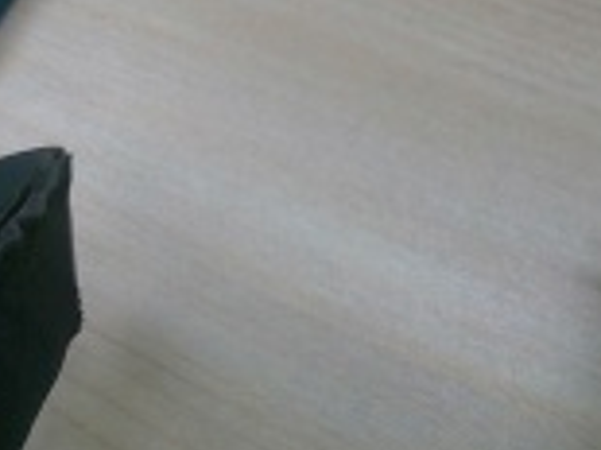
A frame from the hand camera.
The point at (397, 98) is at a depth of 12.8 cm.
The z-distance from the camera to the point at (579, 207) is 12.1 cm.
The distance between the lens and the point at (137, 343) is 11.7 cm.
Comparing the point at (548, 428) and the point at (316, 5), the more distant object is the point at (316, 5).
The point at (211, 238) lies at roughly 12.2 cm from the camera.
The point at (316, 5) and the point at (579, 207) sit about 5.2 cm from each other.
